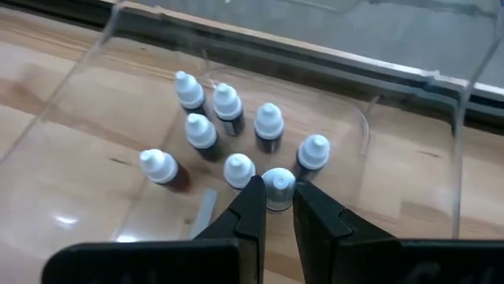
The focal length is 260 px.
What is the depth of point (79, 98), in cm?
21.1
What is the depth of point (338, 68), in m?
0.192
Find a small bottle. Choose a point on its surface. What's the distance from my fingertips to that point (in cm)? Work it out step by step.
Where the fingertips would meet: pixel (281, 185), depth ≈ 10.9 cm
Small bottle: pixel (228, 107), depth ≈ 15.7 cm
Forward = object depth - fingertip depth = 15.7 - 10.9 = 4.8 cm
Right of the fingertips ≈ -2.8 cm
Down from the fingertips ≈ -4.0 cm
Distance = √(forward² + right² + down²) = √(4.8² + (-2.8)² + (-4.0)²) = 6.8 cm
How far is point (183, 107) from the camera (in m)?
0.173
